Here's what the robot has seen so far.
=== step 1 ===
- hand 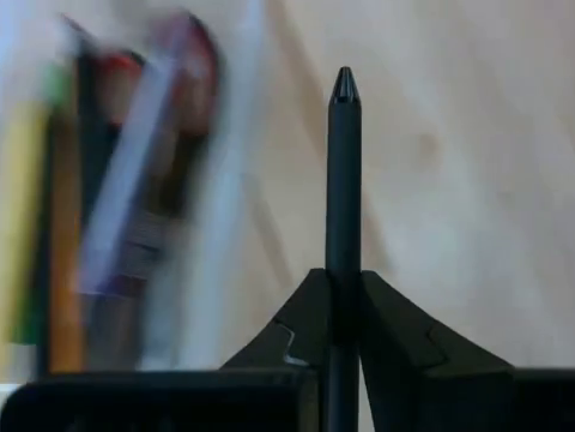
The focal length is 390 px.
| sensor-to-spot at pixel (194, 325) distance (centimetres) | 16.4 |
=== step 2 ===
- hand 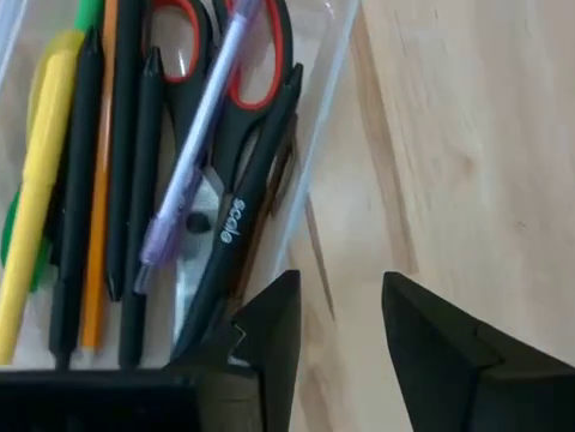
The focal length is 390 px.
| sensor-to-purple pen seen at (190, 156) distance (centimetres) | 16.9 |
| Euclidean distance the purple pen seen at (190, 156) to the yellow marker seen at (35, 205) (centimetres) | 6.6 |
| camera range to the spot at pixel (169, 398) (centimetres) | 3.6 |
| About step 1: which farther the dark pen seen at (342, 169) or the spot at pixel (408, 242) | spot at pixel (408, 242) |
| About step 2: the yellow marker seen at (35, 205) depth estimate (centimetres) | 16.3 |
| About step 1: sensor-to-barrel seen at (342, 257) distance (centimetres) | 9.9 |
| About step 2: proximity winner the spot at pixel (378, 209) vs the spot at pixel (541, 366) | spot at pixel (541, 366) |
